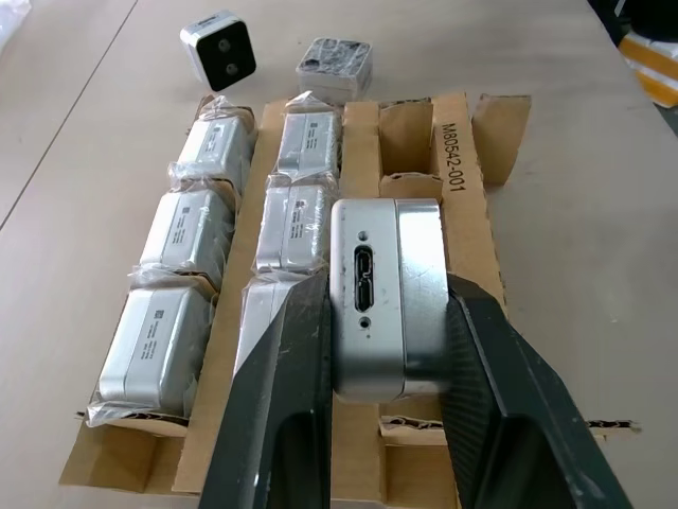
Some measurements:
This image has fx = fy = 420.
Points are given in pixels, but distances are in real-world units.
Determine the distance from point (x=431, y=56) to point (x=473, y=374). That's roughly 27.2 cm.
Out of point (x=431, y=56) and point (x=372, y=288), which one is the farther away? Point (x=431, y=56) is further.
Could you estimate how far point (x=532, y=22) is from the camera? Its depth is about 29.5 cm.
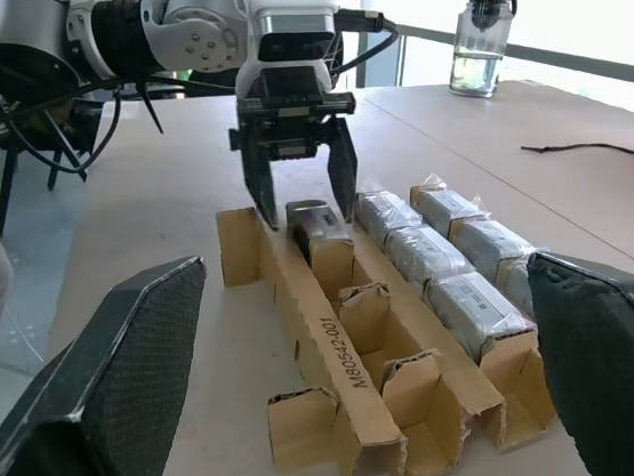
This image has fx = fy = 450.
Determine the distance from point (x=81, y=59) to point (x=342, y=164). That's roughly 21.3 cm.
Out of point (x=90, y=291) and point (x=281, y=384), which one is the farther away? Point (x=90, y=291) is further.
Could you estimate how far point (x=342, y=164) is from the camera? Its depth is about 29.0 cm.
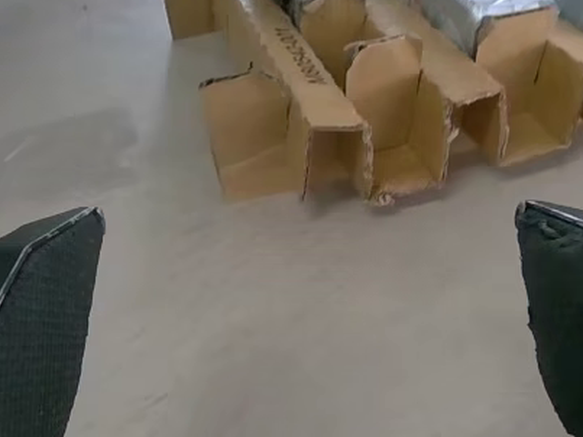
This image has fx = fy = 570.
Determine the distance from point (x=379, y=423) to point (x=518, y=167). That's roughly 10.9 cm.
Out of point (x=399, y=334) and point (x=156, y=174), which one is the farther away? Point (x=156, y=174) is further.
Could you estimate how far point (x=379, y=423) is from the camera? Its depth is about 13.5 cm.
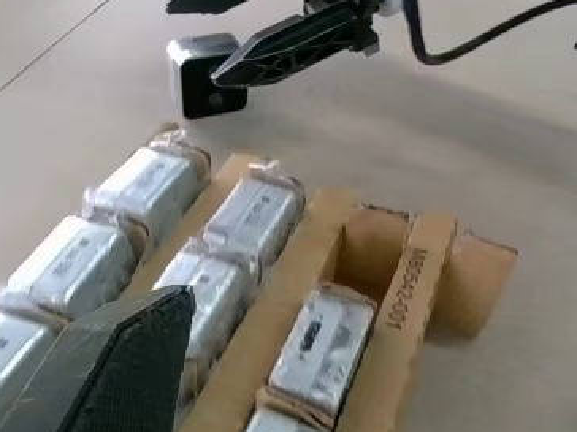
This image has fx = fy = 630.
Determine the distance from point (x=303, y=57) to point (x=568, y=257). That's roughly 16.5 cm.
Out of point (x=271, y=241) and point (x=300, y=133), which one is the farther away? Point (x=300, y=133) is further.
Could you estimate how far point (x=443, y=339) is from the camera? Its depth is about 25.4 cm.
